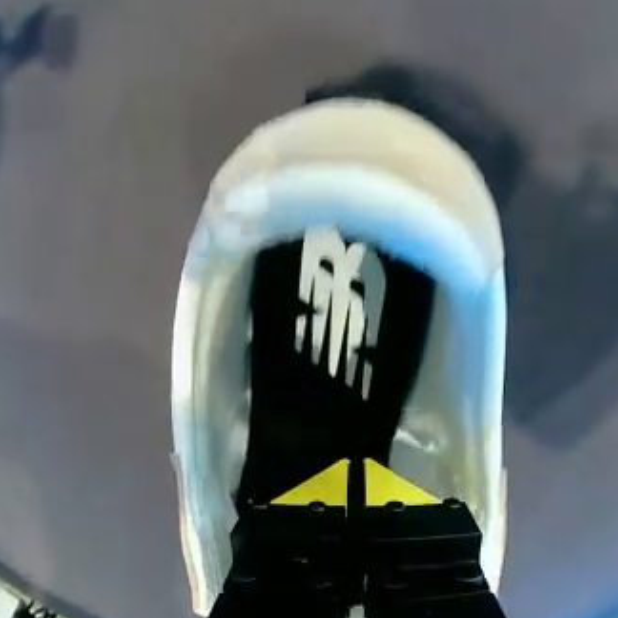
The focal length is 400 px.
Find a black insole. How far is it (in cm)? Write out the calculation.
Location: (321, 412)
Opposite edges: (251, 369), (415, 380)
Apparent size = √((415 − 251)² + (380 − 369)²) = 164 px
True size ≈ 5.5 cm
Depth = focal length × true size / apparent size = 400 × 5.5 / 164 = 13.4 cm
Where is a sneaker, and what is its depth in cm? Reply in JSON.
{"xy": [338, 336], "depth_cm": 12.8}
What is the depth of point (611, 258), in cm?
17.4
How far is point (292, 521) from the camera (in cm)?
7.7
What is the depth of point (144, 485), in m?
0.201
